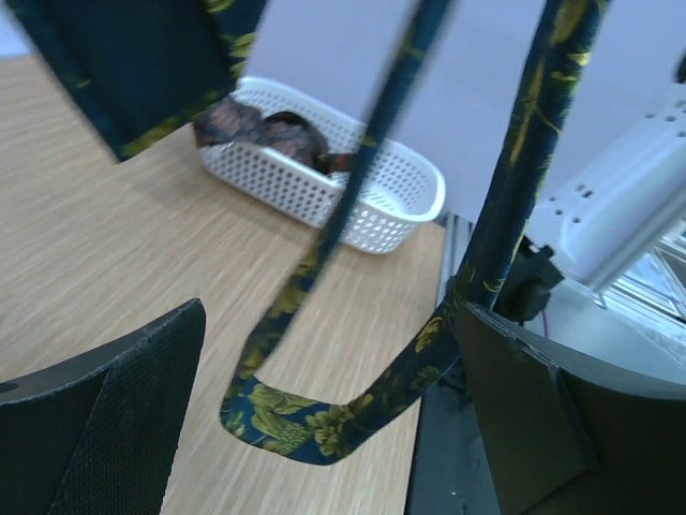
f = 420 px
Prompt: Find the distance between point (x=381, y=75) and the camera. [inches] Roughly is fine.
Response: It's roughly 27in from the lens.

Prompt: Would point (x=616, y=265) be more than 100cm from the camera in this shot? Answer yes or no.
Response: no

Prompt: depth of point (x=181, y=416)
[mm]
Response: The camera is 128mm from point (x=181, y=416).

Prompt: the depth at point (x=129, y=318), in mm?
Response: 362mm or so.

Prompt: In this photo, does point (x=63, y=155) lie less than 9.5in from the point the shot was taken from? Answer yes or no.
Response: no

